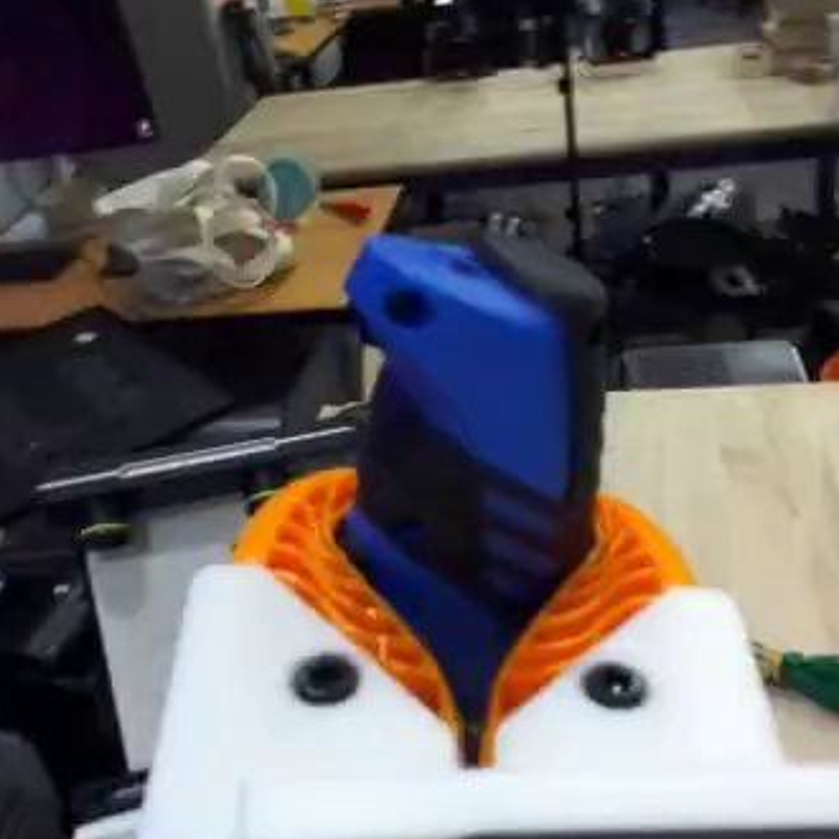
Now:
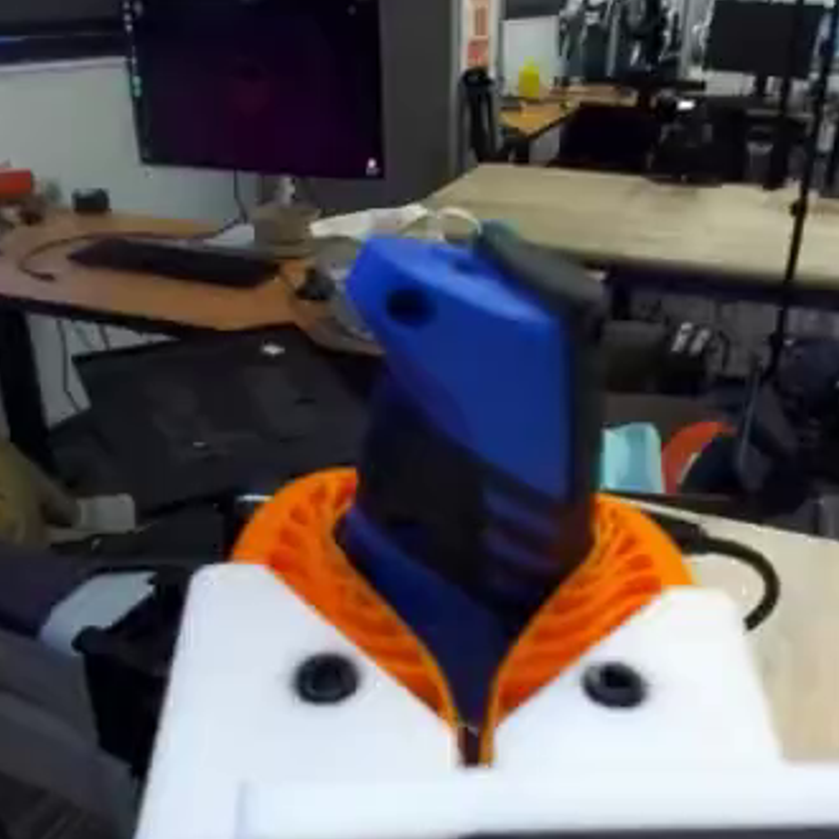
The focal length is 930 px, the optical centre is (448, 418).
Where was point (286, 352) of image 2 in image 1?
[100, 336]
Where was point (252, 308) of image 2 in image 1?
[59, 299]
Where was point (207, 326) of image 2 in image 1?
[17, 328]
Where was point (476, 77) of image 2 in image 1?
[235, 8]
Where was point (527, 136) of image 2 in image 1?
[304, 57]
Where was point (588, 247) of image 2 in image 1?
[383, 162]
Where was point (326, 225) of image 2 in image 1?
[112, 199]
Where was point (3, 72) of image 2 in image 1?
out of view
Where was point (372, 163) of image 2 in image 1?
[145, 125]
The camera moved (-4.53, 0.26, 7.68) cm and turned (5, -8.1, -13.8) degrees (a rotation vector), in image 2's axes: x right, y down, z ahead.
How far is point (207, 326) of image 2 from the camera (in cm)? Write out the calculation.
Match in image 1: (17, 328)
Lens distortion: small
With the camera's turn undone = (17, 328) rotated by (-5, 8.1, 13.8) degrees = (192, 332)
Shift in x = 192 - 207 = -15 px
Pixels from centre = 192 - 448 = -256 px
Depth = (focal length * move right - pixels from centre * move ahead) / shift = (930 * (-4.53) - (-256) * 7.68) / (-15) = (-4212.9 - (-1966.08)) / (-15) = -2246.82 / (-15) = 149.8 cm
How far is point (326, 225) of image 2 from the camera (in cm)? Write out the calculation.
Match in image 1: (112, 199)
Lens distortion: small
With the camera's turn undone = (112, 199) rotated by (-5, 8.1, 13.8) degrees = (306, 235)
Shift in x = 306 - 326 = -20 px
Pixels from centre = 306 - 448 = -142 px
Depth = (focal length * move right - pixels from centre * move ahead) / shift = (930 * (-4.53) - (-142) * 7.68) / (-20) = (-4212.9 - (-1090.56)) / (-20) = -3122.34 / (-20) = 156.1 cm
